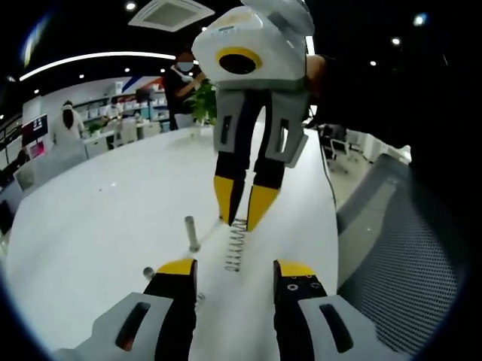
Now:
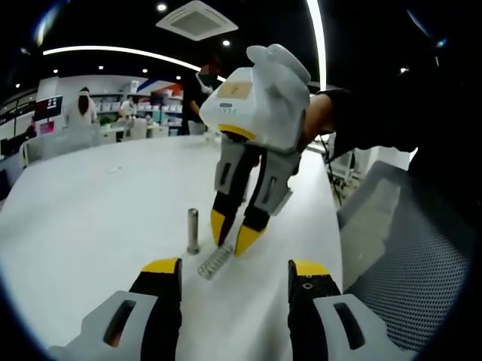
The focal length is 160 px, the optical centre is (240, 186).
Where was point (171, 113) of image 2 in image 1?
[160, 107]
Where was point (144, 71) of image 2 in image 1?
[127, 70]
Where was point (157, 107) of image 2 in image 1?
[145, 103]
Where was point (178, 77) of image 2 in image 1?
[163, 70]
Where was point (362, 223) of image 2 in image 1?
[365, 231]
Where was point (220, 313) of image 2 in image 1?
[193, 359]
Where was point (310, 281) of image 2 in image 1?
on the gripper
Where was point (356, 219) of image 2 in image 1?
[358, 224]
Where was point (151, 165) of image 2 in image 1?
[132, 178]
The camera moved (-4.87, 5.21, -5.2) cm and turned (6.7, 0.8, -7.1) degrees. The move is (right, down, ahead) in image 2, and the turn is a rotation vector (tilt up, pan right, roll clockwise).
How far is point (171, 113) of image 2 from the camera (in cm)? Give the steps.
Match in image 1: (160, 107)
Lens distortion: too large to triangulate
Depth ≈ 407.9 cm
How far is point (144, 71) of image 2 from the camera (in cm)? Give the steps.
Match in image 1: (127, 70)
Lens distortion: too large to triangulate
Depth ≈ 318.8 cm
